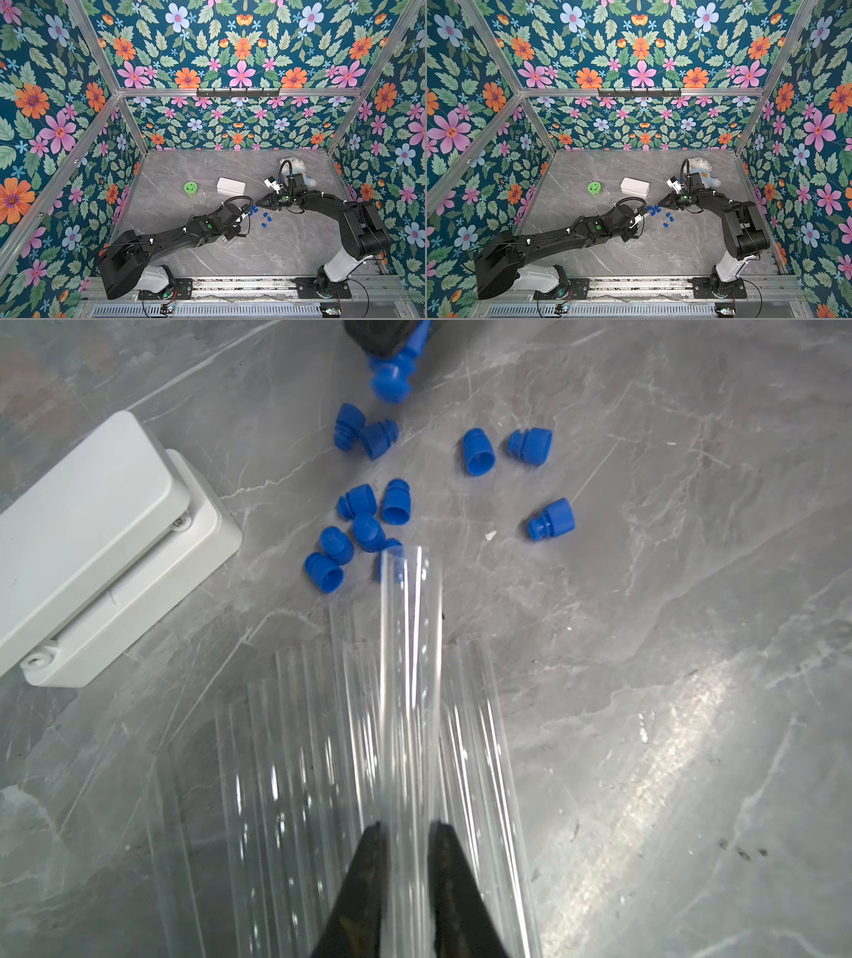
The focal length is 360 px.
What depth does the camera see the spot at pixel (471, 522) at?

Estimated at 19.7 centimeters.

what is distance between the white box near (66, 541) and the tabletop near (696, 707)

30.4 centimeters

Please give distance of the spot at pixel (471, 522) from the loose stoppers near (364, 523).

Straight line: 5.8 centimeters.

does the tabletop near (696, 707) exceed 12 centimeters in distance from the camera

yes

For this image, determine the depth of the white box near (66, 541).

The depth is 16.8 centimeters.

